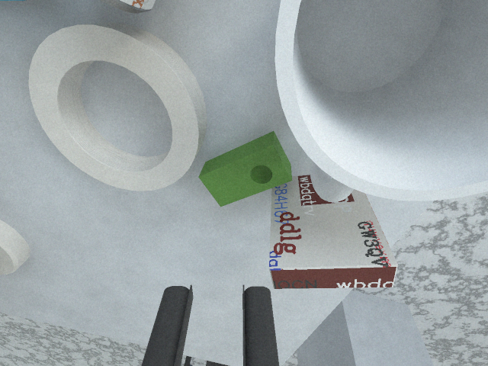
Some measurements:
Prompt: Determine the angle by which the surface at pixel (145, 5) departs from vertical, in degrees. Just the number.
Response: 7

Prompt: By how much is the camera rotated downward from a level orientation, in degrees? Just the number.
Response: 55

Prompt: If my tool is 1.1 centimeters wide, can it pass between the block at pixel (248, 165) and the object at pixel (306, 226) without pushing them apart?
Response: no

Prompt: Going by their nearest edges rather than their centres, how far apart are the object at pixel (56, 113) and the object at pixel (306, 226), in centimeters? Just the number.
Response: 6.2

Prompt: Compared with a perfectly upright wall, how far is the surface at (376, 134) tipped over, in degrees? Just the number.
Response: 4

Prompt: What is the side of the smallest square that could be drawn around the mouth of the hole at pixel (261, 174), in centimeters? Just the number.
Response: 1.6

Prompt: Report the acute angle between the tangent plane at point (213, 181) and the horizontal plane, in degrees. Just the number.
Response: 0

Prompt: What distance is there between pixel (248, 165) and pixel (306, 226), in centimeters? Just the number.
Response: 5.6

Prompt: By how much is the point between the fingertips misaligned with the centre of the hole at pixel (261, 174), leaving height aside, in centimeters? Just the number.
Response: 2.6

